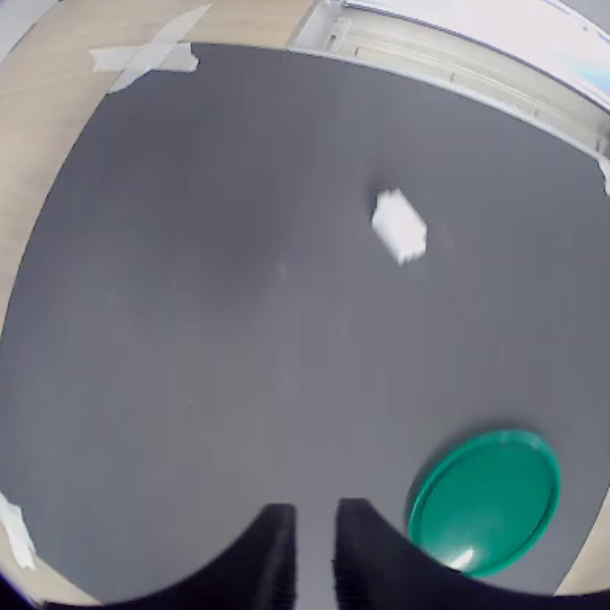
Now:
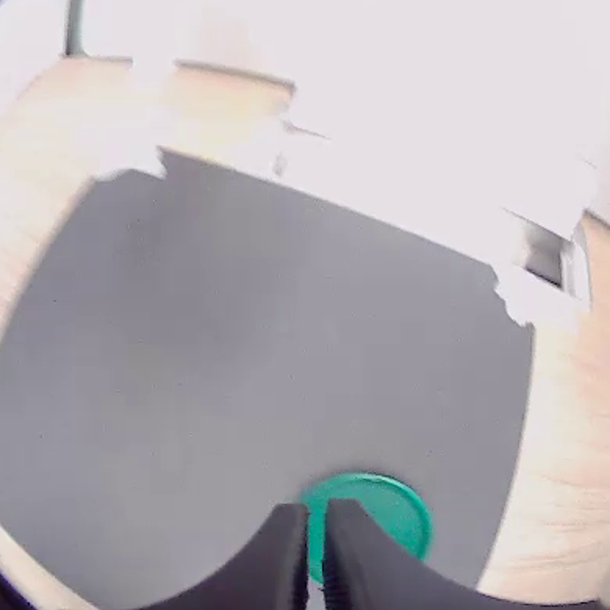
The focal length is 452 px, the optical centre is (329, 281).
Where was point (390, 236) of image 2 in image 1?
[488, 120]
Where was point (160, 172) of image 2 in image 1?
[189, 66]
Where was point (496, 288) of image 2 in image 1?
[604, 184]
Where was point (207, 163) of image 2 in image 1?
[250, 49]
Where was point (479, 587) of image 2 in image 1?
[585, 543]
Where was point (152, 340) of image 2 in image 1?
[203, 279]
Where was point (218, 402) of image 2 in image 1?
[304, 355]
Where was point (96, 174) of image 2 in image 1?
[108, 87]
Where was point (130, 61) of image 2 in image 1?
out of view
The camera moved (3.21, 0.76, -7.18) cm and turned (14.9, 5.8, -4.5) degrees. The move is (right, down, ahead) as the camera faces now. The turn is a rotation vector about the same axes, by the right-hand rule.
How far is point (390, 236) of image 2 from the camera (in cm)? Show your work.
In image 1: (488, 120)
Lens distortion: too large to triangulate
Depth by eye ~ 34.1 cm
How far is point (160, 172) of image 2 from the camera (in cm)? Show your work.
In image 1: (189, 66)
Lens distortion: too large to triangulate
Depth by eye ~ 33.9 cm
